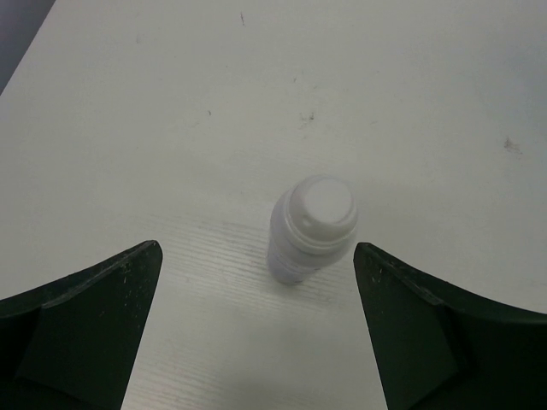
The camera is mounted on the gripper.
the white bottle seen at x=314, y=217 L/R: right
